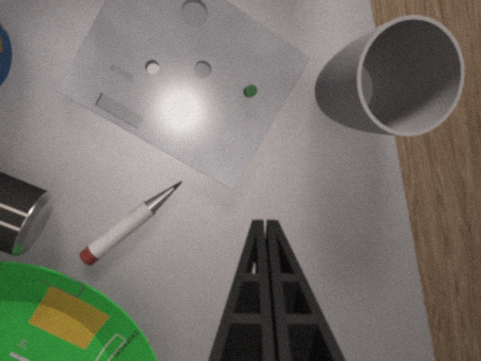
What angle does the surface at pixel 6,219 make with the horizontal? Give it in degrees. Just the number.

12

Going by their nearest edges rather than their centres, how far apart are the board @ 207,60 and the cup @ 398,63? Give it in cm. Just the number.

1.4

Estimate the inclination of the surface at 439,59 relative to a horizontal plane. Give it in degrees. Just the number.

89

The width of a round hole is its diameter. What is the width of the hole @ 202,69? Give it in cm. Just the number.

1.4

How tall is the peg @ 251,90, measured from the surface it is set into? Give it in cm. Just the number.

1.4

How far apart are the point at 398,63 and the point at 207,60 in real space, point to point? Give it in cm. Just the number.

15.4

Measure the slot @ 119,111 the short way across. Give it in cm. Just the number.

1.0

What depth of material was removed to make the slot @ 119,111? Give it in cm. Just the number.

0.7

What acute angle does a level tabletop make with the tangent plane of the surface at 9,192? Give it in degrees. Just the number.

54

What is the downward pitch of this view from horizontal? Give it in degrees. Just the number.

77

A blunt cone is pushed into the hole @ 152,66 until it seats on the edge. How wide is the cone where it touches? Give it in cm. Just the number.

1.1

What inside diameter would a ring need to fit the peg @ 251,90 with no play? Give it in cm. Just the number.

0.9

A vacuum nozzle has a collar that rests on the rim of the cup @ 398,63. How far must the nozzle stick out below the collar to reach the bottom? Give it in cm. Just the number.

9.8

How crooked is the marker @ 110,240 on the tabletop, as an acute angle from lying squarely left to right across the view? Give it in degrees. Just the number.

38

